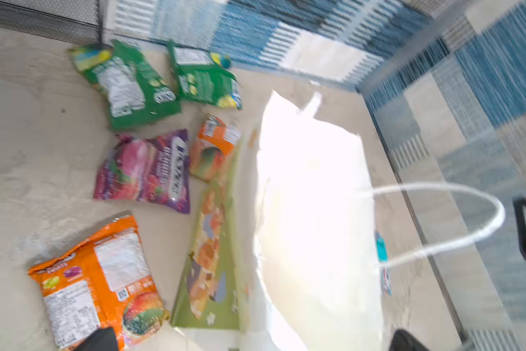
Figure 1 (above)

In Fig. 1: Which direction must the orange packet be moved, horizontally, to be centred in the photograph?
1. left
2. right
2
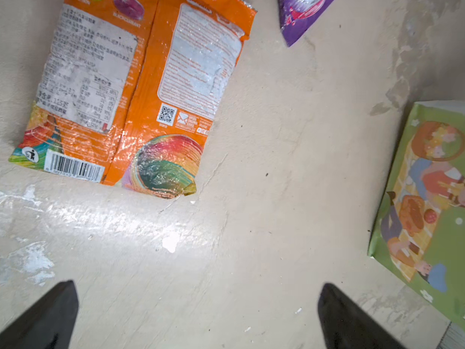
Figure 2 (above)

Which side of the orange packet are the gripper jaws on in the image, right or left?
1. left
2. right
2
